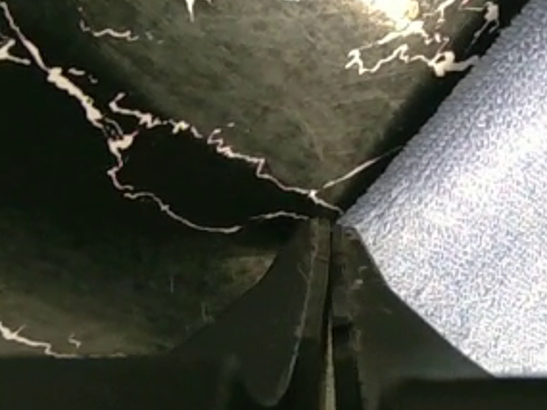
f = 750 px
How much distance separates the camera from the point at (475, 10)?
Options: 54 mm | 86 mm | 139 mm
139 mm

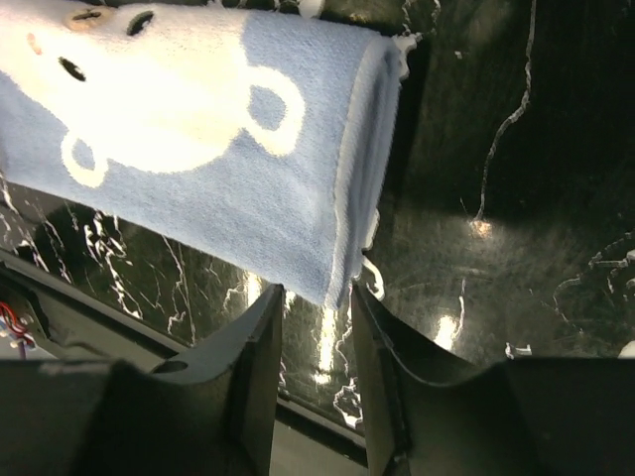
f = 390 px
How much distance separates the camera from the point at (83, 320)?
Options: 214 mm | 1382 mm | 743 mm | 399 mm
399 mm

